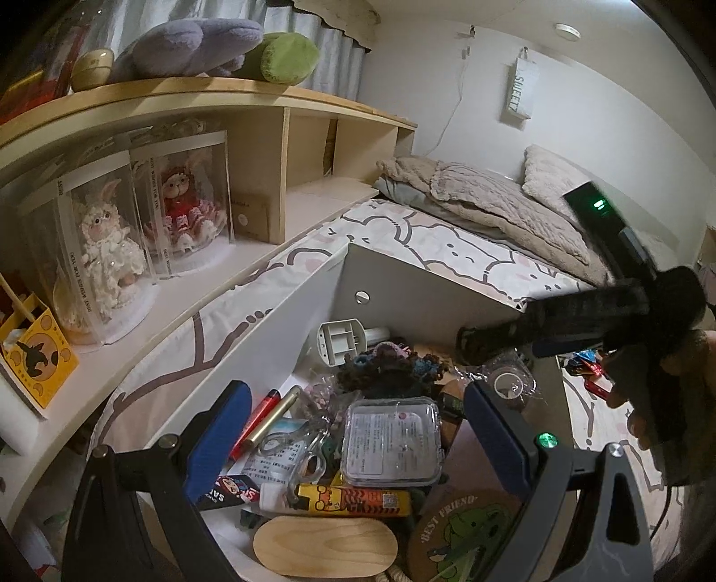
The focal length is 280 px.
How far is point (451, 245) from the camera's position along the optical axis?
70.2 cm

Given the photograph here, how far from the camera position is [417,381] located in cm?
23.6

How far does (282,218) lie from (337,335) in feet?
0.865

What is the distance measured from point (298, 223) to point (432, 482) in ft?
1.782

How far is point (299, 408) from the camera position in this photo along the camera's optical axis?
22.9 cm

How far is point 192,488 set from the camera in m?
0.057

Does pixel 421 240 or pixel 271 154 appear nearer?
pixel 271 154

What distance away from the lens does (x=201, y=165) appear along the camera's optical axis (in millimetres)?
355

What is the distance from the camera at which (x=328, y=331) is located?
29.2cm

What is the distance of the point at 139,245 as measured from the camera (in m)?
0.289

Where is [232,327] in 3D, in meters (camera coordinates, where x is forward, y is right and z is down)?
(0.323, -0.155, 0.028)

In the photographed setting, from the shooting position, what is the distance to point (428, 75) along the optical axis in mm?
927

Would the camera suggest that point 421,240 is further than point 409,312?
Yes

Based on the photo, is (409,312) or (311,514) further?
(409,312)

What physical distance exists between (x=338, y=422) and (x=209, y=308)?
0.245 m

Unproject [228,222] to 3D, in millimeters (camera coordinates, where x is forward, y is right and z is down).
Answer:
(436, -227, -149)

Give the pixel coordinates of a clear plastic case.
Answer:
(391,440)

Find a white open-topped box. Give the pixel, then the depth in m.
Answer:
[429,286], 0.303 m

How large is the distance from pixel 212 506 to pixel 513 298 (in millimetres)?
648
